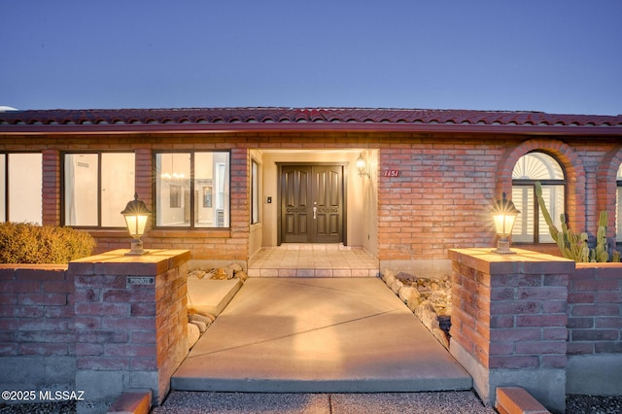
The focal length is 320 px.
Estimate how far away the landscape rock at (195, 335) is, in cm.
310.4
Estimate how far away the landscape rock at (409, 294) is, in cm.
435.9
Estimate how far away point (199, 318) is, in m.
3.539
